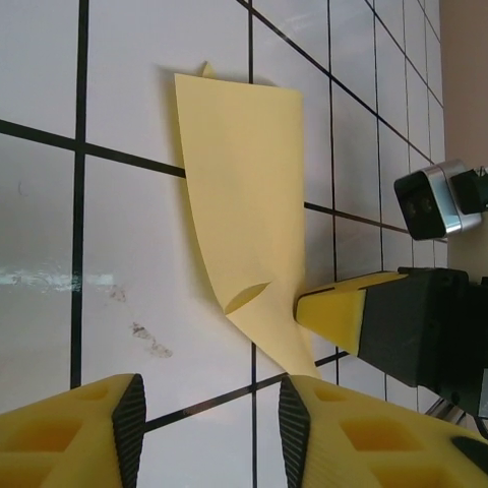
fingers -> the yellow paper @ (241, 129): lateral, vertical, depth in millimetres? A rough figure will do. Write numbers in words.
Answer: Fifteen millimetres right, thirty-five millimetres up and one hundred thirty-nine millimetres forward.
